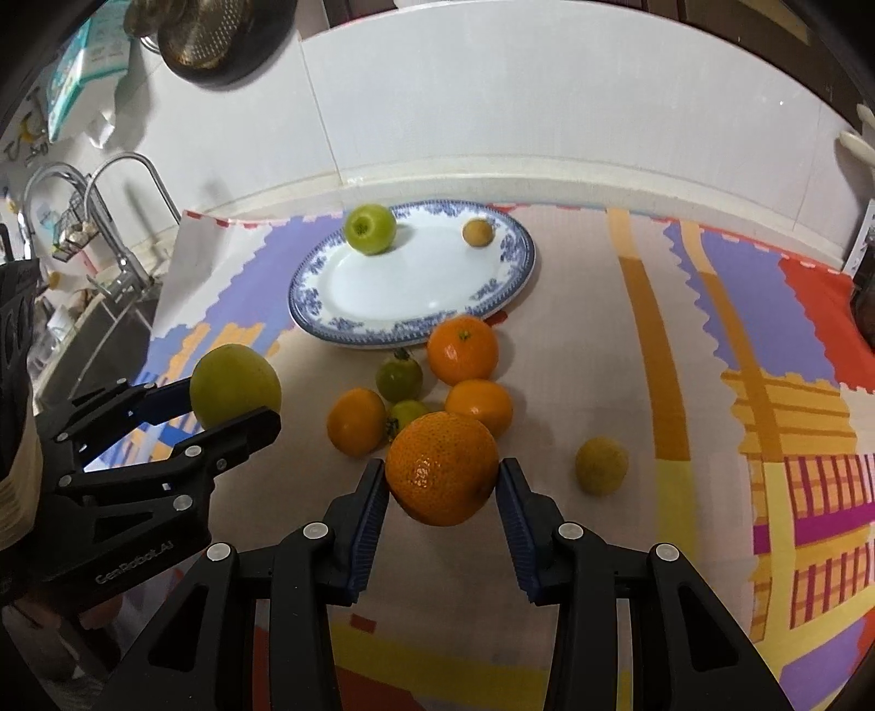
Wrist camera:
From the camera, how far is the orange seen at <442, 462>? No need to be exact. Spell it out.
Four inches
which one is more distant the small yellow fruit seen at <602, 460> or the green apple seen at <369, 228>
The green apple
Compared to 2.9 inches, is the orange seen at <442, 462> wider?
No
